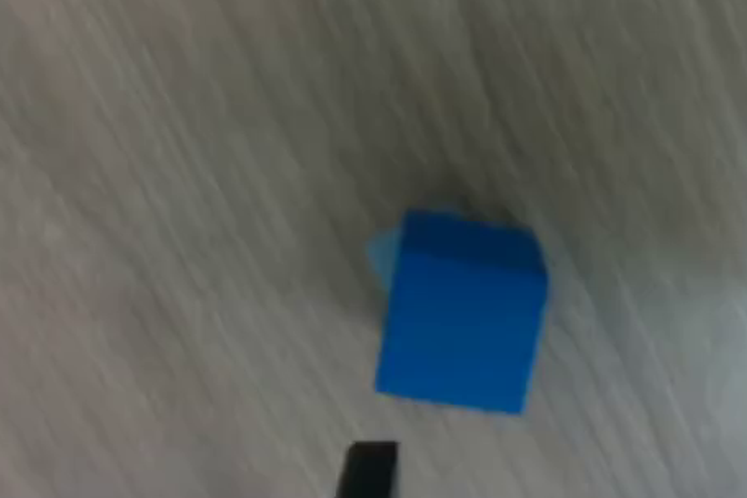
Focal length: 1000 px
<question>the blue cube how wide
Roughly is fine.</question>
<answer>Probably around 1 in.</answer>
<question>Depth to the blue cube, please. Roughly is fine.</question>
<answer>I'd estimate 6 in.</answer>
